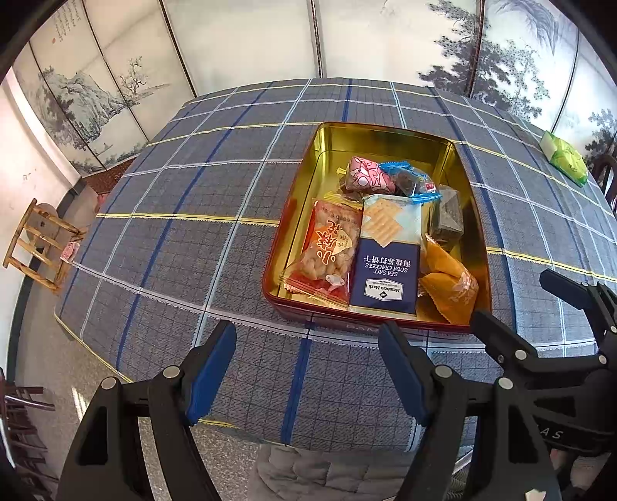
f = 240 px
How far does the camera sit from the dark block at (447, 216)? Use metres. That's 0.190m.
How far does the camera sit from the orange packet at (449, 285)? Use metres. That's 0.154m.
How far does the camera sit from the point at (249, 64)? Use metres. That's 0.576m.
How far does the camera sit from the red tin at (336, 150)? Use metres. That's 0.297m.
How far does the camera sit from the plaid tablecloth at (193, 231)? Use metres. That's 0.264m.
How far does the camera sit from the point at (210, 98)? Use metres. That's 0.510m.
